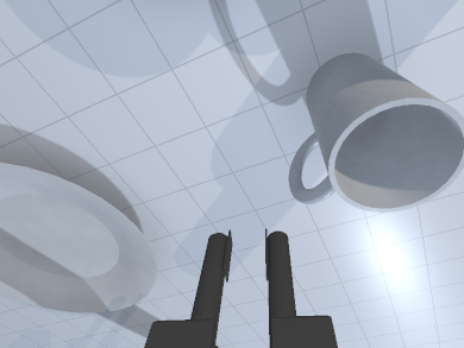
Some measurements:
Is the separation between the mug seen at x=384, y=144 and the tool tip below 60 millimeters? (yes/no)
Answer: no
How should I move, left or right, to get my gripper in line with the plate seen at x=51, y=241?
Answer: left
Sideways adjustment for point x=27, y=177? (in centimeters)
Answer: 21.4 centimeters left
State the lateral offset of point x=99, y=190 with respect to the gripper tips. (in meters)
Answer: 0.165 meters left
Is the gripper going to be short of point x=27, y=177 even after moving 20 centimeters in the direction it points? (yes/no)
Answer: no
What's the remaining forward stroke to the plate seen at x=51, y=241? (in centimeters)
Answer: 12.8 centimeters
